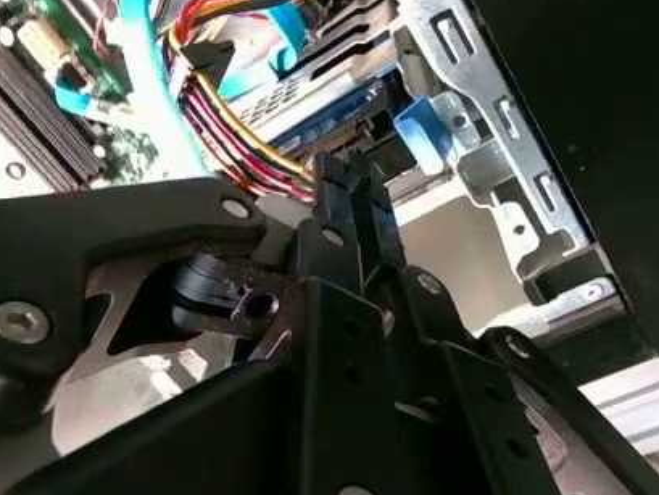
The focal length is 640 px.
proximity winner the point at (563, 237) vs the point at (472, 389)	The point at (472, 389)
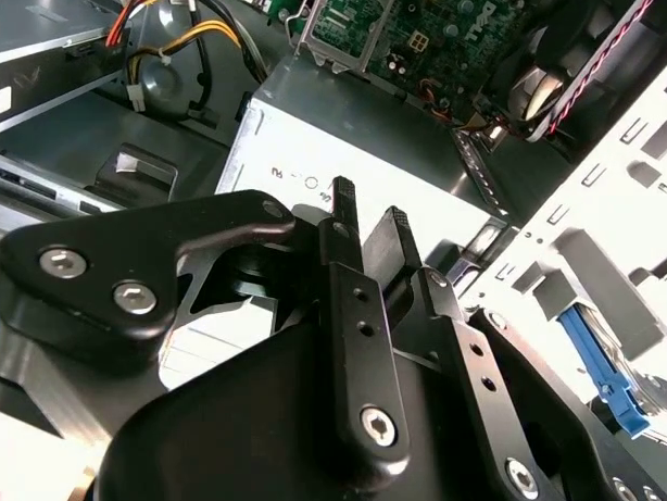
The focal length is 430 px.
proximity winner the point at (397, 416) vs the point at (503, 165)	The point at (397, 416)
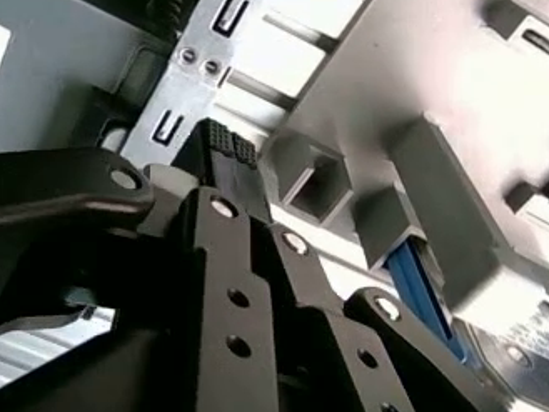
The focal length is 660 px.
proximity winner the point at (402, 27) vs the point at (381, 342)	The point at (381, 342)
